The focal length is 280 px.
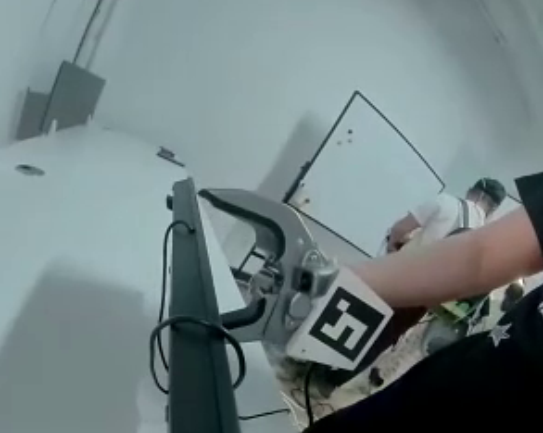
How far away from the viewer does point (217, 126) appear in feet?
6.385

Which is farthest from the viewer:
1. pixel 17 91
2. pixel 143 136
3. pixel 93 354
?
pixel 143 136

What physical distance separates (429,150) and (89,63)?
283.7 centimetres

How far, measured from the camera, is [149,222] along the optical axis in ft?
1.874

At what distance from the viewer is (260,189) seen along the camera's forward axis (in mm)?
2284

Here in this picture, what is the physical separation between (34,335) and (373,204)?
2.338 meters

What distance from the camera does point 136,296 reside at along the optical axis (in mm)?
319

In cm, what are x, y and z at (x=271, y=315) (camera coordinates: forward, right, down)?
(26.4, 0.3, 9.5)

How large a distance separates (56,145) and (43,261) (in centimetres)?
66.0

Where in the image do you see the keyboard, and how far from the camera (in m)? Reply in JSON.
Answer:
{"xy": [202, 382], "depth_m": 0.092}

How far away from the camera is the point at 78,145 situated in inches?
33.79

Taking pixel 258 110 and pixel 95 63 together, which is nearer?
pixel 95 63

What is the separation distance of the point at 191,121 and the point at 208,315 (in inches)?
75.53

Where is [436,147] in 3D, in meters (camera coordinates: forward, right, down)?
(2.820, 1.613, -0.746)

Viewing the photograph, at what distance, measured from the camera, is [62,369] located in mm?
166

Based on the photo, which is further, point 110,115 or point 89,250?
point 110,115

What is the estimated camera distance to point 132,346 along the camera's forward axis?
0.789ft

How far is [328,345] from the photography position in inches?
9.52
